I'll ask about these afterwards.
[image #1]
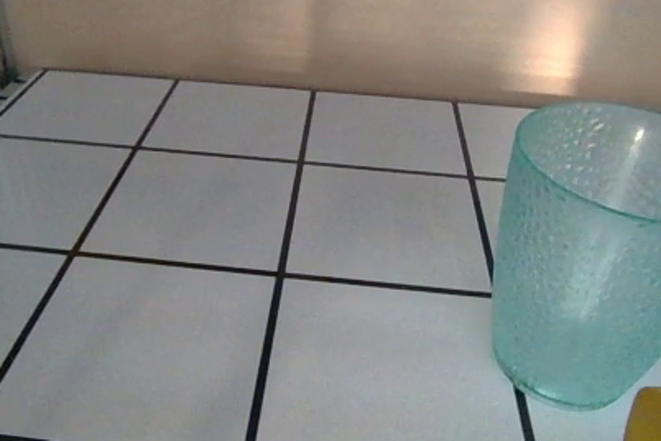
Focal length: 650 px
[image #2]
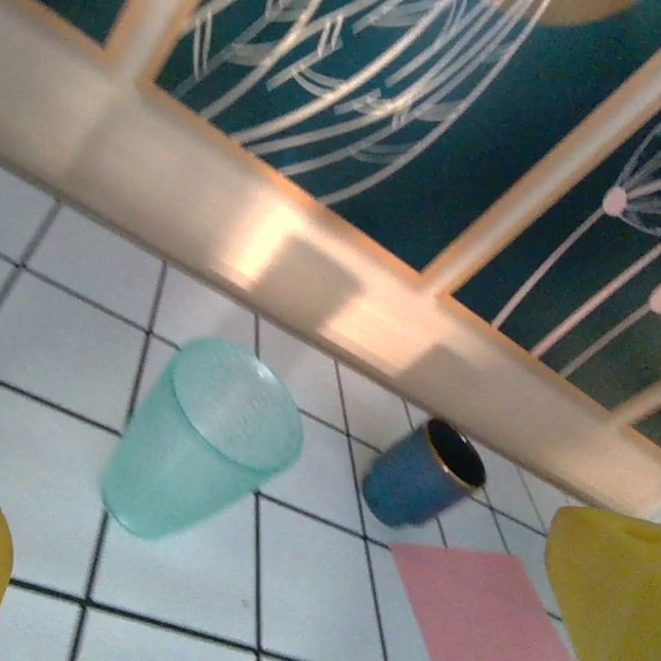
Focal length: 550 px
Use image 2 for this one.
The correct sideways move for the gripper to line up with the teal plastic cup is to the left.
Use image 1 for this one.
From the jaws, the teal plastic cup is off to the right as seen in the photo.
